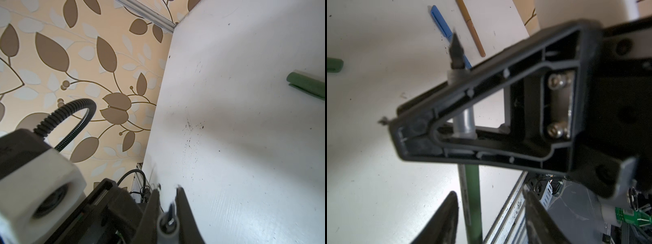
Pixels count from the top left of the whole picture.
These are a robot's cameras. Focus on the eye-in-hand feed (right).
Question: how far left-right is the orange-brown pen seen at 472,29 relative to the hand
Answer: About 4.1 centimeters left.

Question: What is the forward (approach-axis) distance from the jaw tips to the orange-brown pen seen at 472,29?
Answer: The orange-brown pen seen at 472,29 is 31.8 centimeters ahead.

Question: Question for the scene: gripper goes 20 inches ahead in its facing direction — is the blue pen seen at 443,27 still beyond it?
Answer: nope

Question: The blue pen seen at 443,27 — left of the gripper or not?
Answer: yep

